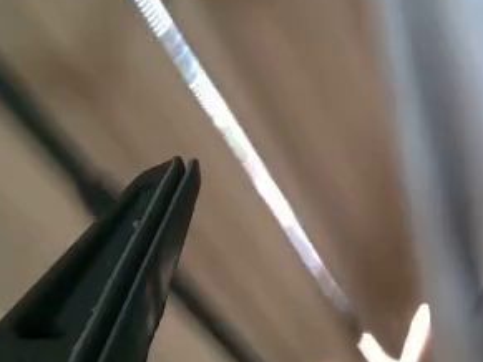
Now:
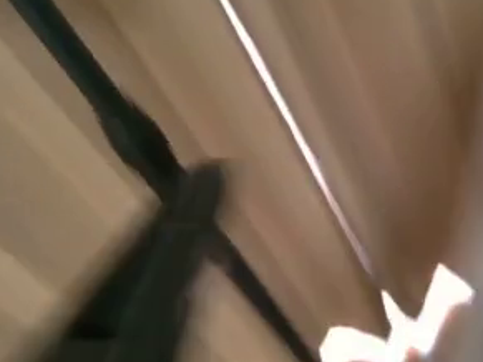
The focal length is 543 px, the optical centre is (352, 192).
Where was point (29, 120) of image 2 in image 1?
[17, 186]
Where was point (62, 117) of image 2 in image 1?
[48, 182]
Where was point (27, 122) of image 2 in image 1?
[15, 188]
